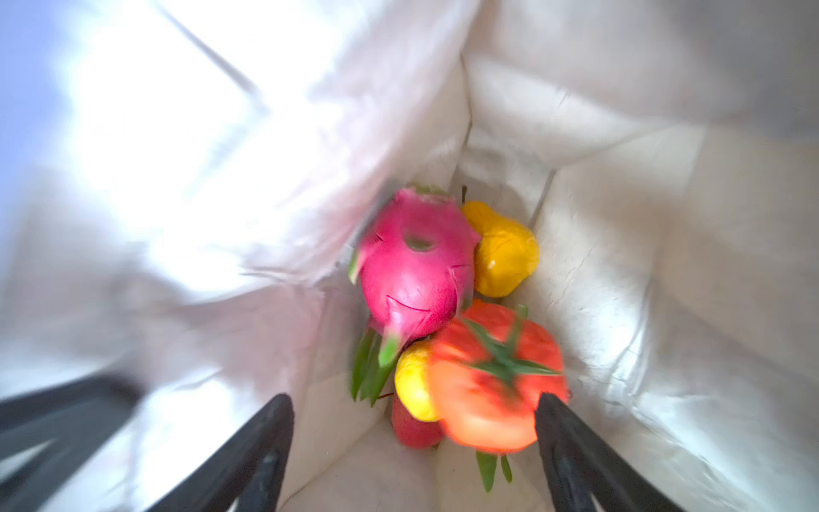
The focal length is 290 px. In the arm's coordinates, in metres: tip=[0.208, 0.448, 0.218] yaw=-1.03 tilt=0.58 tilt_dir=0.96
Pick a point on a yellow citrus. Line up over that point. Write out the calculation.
Yellow citrus: at (410, 370)
Going straight down, the gripper lands at: (440, 354)
Gap right in the picture ≈ -0.019 m
Gap up in the picture ≈ -0.013 m
Picture right, in the arm's axes = (cos(yaw), sin(yaw)) = (cos(-1.03), sin(-1.03)) = (0.515, -0.857)
Picture up, in the arm's axes = (-sin(yaw), cos(yaw)) = (0.857, 0.515)
Move = gap right × picture right + gap up × picture up = -0.019 × (0.515, -0.857) + (-0.013) × (0.857, 0.515) = (-0.021, 0.010) m
New position = tip + move = (0.208, 0.448) + (-0.021, 0.010) = (0.187, 0.458) m
Distance to move = √((-0.021)² + 0.010²) = 0.023 m
Lined up already (within 0.02 m)? 0.023 ≥ 0.02, so no
